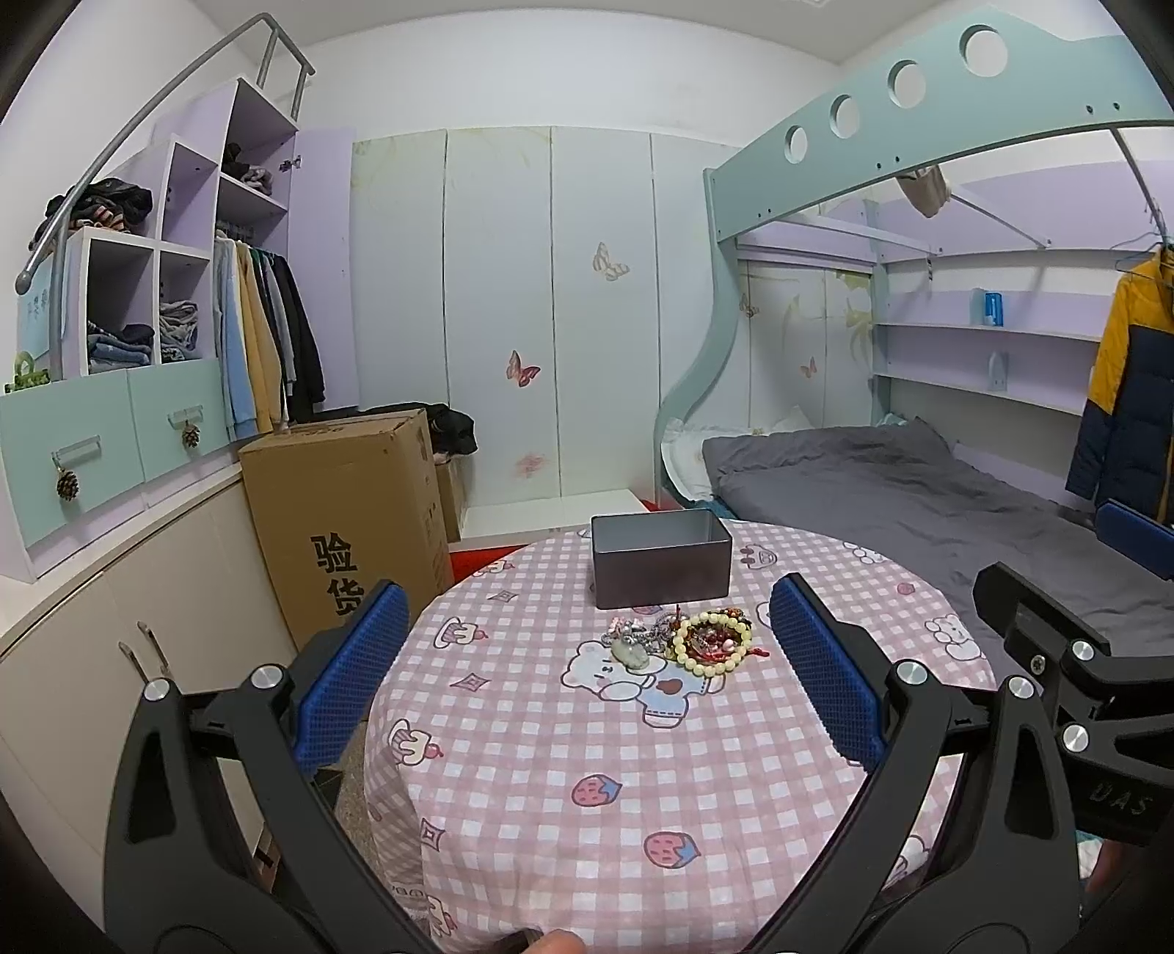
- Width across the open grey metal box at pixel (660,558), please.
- around 140mm
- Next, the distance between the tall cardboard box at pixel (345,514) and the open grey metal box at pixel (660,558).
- around 771mm
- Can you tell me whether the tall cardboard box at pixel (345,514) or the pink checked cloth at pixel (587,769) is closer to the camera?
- the pink checked cloth
